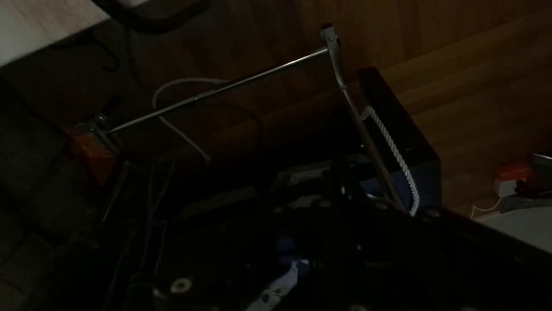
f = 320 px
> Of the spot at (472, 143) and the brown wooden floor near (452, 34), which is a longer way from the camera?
the spot at (472, 143)
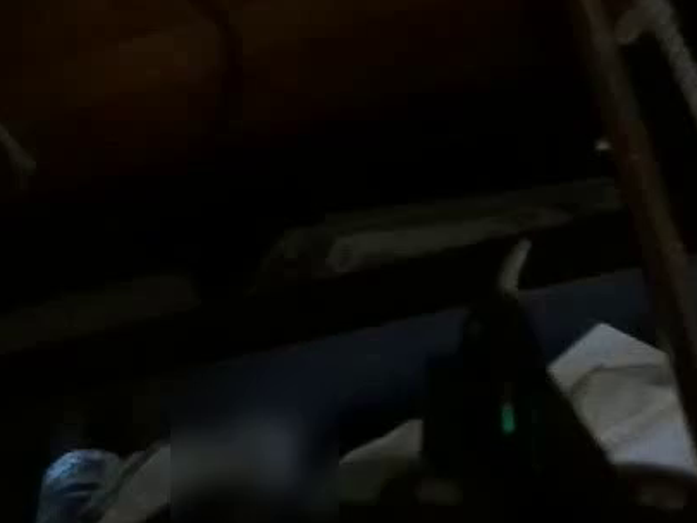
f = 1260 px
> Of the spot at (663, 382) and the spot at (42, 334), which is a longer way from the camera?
the spot at (42, 334)
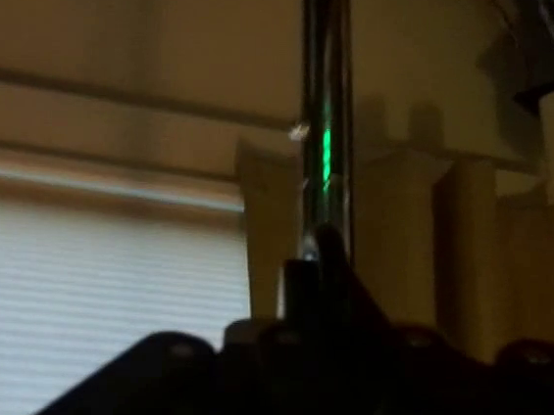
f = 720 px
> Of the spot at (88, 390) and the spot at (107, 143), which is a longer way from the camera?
the spot at (107, 143)
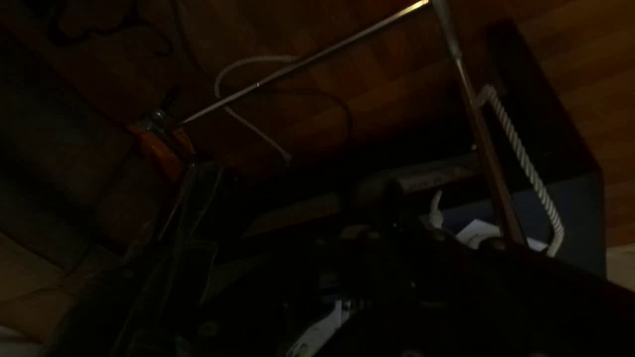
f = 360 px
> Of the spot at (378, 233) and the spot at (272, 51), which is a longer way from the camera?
the spot at (272, 51)
